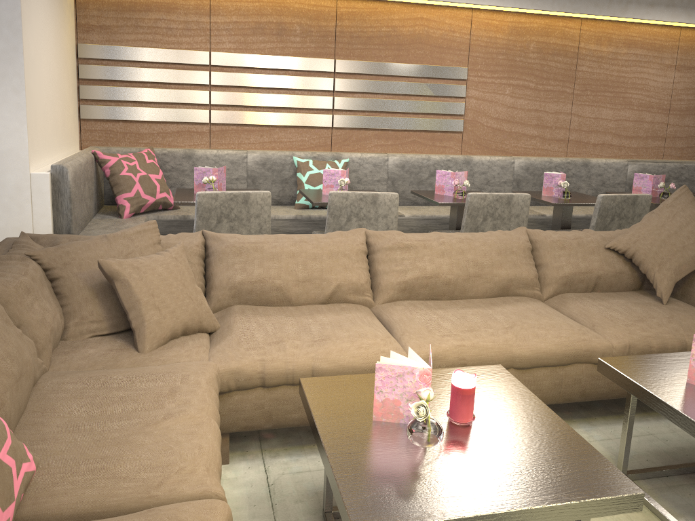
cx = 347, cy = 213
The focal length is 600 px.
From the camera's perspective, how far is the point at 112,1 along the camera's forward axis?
4.04m

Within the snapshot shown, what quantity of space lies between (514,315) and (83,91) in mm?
3224

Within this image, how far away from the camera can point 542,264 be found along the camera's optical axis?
109 inches

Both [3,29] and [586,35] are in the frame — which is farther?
[586,35]

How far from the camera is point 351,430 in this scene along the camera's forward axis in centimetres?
151

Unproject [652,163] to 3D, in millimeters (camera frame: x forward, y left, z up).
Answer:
(5091, -2589, 420)

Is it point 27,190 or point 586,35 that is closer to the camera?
point 27,190

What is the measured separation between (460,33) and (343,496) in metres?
4.04

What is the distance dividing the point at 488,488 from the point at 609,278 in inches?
68.3

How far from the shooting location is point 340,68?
447 centimetres

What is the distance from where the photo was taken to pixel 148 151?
402 centimetres

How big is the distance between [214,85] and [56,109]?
1.14 m

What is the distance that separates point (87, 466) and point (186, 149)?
3.08 metres

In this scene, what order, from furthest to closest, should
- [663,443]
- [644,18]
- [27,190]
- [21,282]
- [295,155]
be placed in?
[644,18], [295,155], [27,190], [663,443], [21,282]

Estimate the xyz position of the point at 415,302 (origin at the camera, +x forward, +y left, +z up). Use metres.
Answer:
(2.53, -0.29, -0.38)

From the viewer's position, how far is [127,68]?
4.12 meters

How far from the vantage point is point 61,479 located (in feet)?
4.23

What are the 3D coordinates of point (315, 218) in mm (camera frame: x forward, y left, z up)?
(4064, 218, -37)

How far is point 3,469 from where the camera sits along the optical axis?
1.13 metres

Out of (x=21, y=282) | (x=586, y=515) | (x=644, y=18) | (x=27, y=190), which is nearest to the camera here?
(x=586, y=515)

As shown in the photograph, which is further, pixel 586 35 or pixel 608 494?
pixel 586 35

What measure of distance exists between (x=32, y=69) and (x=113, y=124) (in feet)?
3.98

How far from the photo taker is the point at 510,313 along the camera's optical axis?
2.46 meters
